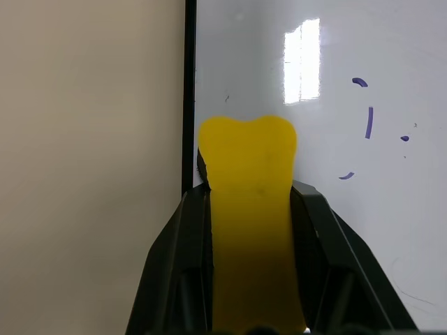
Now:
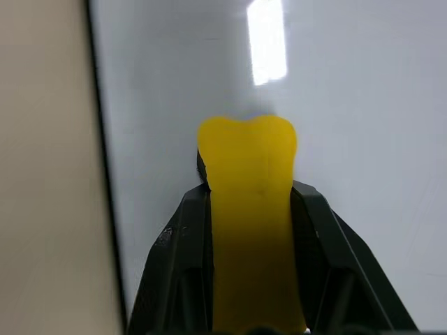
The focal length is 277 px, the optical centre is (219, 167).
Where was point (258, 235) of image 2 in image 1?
moved
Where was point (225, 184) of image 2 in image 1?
moved
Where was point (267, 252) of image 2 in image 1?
moved
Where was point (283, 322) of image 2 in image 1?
on the gripper
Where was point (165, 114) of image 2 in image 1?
hidden
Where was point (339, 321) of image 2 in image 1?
on the gripper
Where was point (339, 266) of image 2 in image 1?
on the gripper
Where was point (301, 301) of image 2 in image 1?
on the gripper
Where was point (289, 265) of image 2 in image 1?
on the gripper
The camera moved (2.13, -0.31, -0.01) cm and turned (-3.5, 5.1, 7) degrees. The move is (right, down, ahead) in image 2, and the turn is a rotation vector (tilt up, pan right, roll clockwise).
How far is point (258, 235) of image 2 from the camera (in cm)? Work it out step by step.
Match in image 1: it moved, so can't triangulate
Depth by eye ≈ 7.7 cm
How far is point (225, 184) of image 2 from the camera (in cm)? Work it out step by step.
Match in image 1: it moved, so can't triangulate
Depth by eye ≈ 8.2 cm
